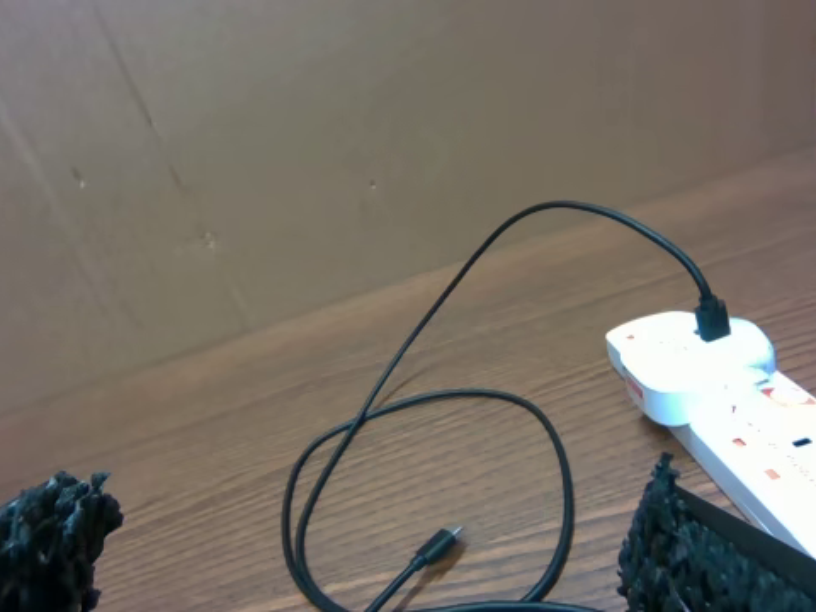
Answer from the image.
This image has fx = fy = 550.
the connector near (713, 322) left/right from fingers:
right 178 mm
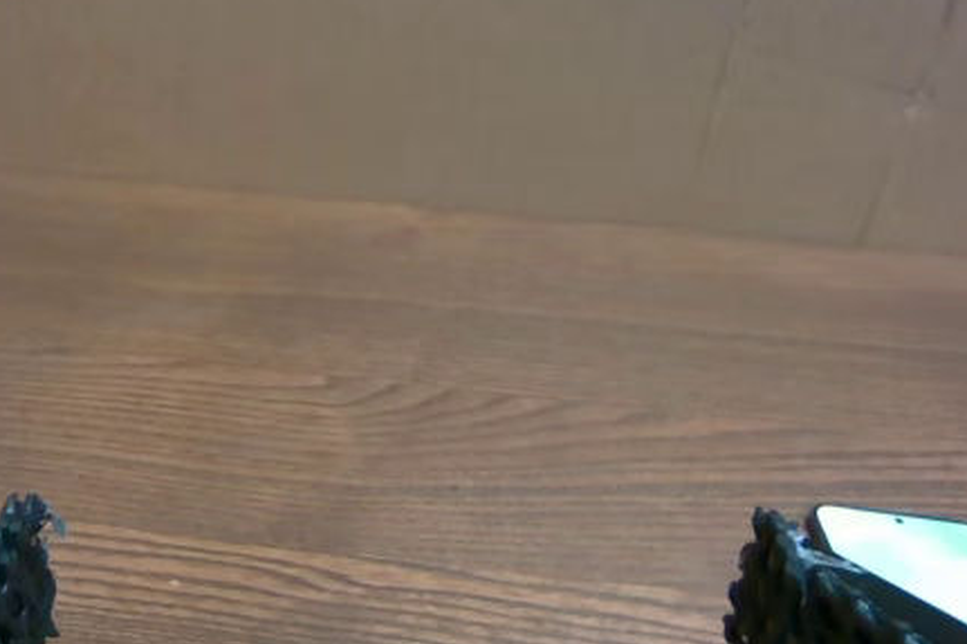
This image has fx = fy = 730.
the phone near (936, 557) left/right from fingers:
right 227 mm
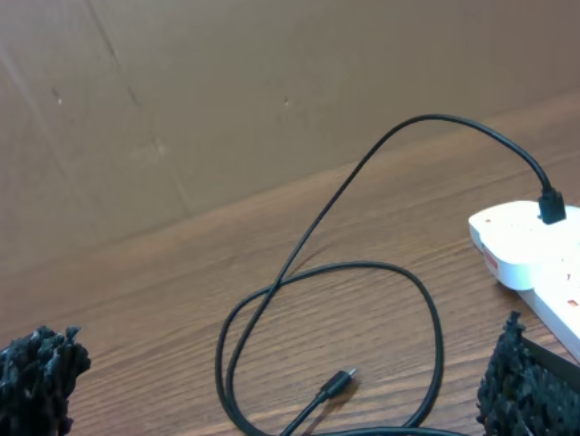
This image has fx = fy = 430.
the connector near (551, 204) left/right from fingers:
right 178 mm
